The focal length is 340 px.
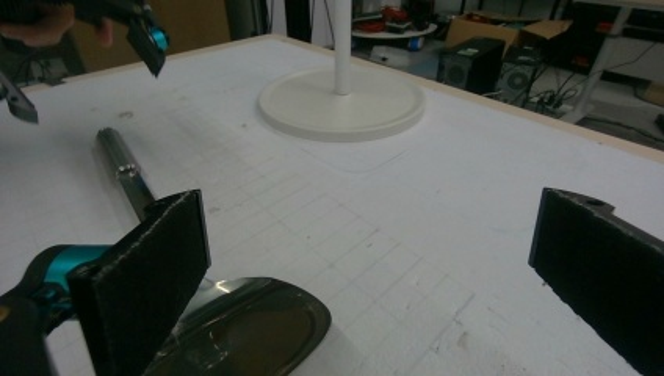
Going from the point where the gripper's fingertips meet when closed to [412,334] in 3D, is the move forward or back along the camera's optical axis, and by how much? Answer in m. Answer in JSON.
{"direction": "forward", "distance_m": 0.073}

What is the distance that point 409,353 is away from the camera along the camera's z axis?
0.581ft

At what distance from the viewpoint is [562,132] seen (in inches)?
14.38

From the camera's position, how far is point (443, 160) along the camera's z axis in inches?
12.72

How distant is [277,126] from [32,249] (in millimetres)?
233

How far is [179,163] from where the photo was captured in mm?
324

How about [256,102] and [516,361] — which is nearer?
[516,361]

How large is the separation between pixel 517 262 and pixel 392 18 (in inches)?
124.57

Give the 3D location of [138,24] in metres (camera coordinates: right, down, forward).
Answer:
(-0.151, -0.129, 0.264)

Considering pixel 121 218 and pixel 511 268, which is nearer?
pixel 511 268

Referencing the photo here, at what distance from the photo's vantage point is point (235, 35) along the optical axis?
2.393 m

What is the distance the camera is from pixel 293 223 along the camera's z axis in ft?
0.844

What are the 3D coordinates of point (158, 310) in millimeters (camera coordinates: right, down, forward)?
(-35, 25, 68)

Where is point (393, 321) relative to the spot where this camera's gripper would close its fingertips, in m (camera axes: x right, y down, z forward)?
(0.026, 0.067, 0.079)

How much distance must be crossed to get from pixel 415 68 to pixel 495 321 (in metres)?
2.679

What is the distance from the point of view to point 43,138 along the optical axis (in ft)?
1.215

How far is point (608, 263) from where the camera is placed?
6.8 centimetres

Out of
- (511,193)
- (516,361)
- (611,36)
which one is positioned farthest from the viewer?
(611,36)

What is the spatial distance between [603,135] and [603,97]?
2.079 m

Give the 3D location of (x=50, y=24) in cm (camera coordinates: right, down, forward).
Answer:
(-20.6, -12.0, 24.7)

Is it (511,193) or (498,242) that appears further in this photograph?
(511,193)

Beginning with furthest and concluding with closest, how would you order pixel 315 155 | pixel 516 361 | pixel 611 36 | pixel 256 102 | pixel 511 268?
pixel 611 36, pixel 256 102, pixel 315 155, pixel 511 268, pixel 516 361

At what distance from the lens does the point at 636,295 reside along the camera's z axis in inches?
2.43

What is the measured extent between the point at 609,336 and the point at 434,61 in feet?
9.682

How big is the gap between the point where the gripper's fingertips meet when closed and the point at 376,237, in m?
0.137

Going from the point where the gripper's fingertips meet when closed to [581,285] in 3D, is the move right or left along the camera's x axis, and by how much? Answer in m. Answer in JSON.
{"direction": "right", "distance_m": 0.046}

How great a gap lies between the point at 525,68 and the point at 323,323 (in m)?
1.719
